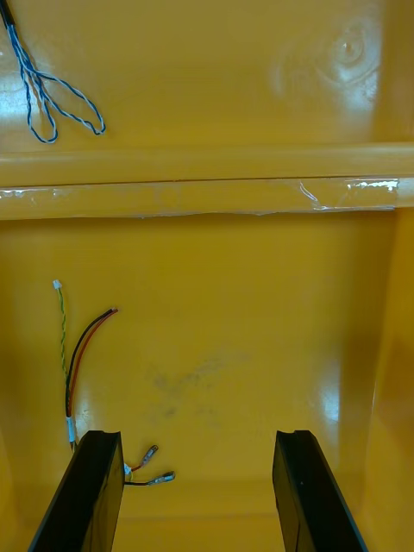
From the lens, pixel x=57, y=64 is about 201 mm away.
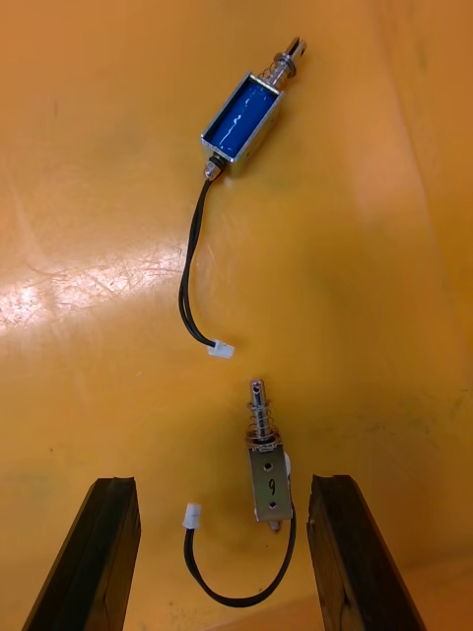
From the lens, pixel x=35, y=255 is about 148 mm away.
